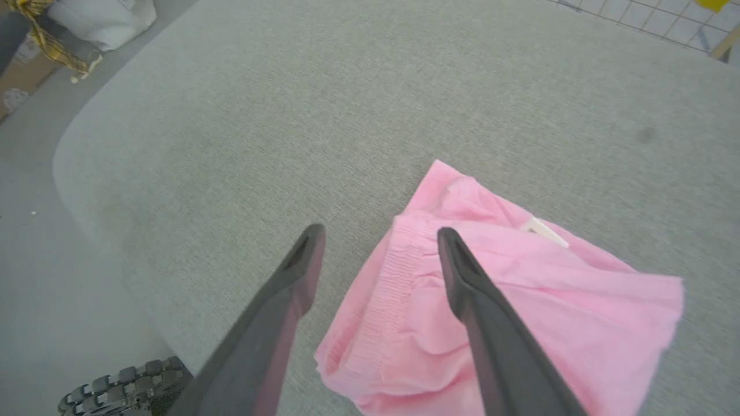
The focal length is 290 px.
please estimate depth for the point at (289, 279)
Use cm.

8

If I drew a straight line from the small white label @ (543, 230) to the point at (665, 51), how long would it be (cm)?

22

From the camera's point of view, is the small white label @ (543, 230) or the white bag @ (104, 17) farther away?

white bag

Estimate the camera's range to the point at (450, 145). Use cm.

23

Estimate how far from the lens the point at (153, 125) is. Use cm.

31

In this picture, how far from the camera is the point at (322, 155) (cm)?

25

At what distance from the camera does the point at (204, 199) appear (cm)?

26

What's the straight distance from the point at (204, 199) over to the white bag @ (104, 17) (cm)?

129

